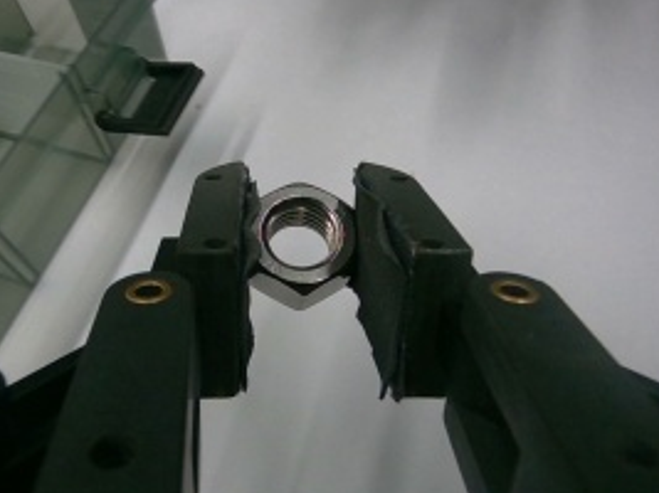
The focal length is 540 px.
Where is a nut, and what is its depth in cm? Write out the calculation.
Position in the image: (297, 205)
Opposite edges: (298, 309), (308, 186)
Apparent size = sqrt((308 - 298)**2 + (309 - 186)**2) = 123 px
Actual size ~ 2.3 cm
Distance from the camera = focal length * actual size / apparent size = 540 * 2.3 / 123 = 10.1 cm
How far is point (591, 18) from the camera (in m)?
0.201
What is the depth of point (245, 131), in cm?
18.8
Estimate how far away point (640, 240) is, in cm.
15.2
